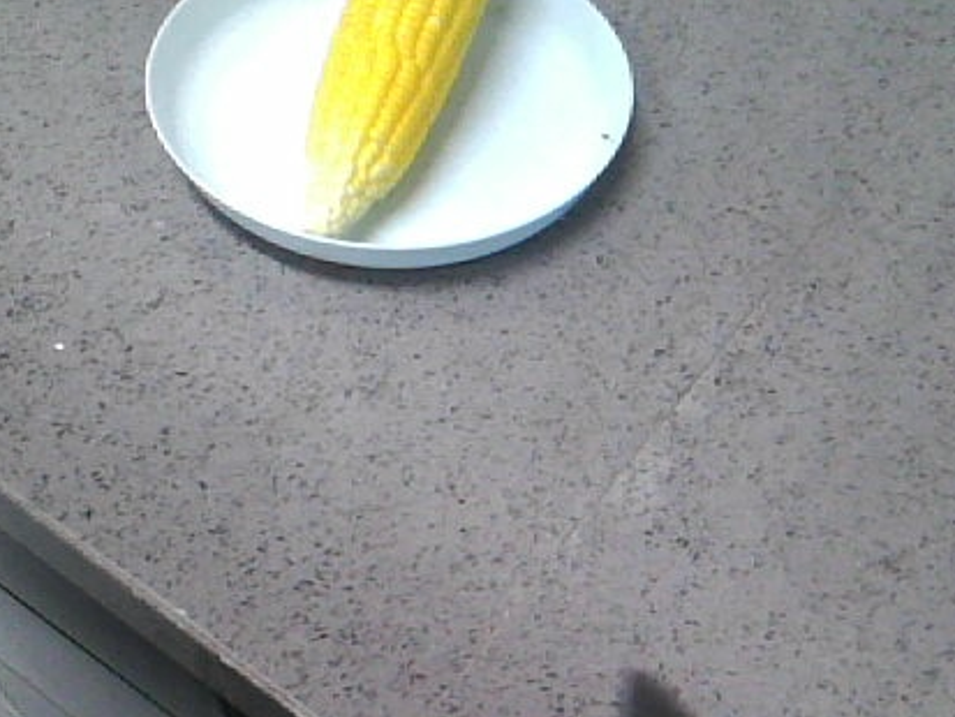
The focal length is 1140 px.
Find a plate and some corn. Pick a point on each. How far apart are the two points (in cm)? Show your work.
Plate: pixel (537, 112), depth ≈ 45.3 cm
Corn: pixel (415, 12), depth ≈ 40.8 cm
Gap across the image ≈ 5.1 cm
Depth gap = 45.3 − 40.8 = 4.5 cm
Distance = √(gap across the image² + depth gap²) = √(5.1² + 4.5²) = 6.8 cm
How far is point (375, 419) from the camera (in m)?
0.373
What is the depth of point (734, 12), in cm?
49.9
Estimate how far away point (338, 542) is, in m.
0.348
